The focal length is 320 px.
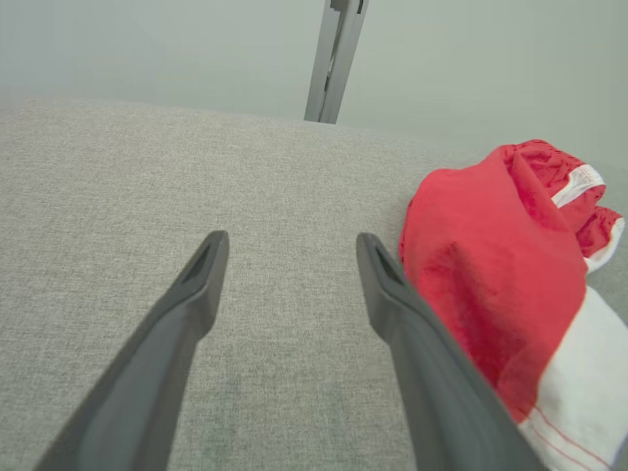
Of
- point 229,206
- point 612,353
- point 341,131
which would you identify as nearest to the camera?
point 612,353

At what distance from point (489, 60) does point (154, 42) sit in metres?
0.670

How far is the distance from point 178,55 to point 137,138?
1.252 ft

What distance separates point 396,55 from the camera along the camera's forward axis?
64.0 cm

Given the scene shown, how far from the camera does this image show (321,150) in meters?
0.330

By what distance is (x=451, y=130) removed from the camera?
77.5cm

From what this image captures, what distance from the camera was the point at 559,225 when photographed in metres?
0.215

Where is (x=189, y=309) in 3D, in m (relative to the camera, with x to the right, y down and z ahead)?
(-0.030, 0.018, 0.075)

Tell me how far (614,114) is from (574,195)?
0.827m

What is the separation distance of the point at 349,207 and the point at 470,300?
12.4 centimetres

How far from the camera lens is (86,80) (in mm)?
550

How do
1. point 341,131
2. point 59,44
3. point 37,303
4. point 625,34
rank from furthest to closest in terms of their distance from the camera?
point 625,34 > point 59,44 > point 341,131 > point 37,303

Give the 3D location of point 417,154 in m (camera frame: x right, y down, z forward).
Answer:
(0.116, -0.092, 0.370)

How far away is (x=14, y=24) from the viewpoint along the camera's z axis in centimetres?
46.8

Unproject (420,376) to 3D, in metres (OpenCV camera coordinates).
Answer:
(0.021, 0.028, 0.067)

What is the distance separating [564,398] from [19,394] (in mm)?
213

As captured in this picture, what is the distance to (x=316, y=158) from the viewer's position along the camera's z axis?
1.025ft

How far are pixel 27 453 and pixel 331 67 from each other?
2.277 ft

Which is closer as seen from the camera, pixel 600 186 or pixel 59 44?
pixel 600 186

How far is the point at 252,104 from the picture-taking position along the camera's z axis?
2.119 ft

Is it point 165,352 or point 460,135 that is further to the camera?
point 460,135

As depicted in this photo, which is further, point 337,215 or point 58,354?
point 337,215

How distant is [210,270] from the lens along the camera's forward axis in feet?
0.280
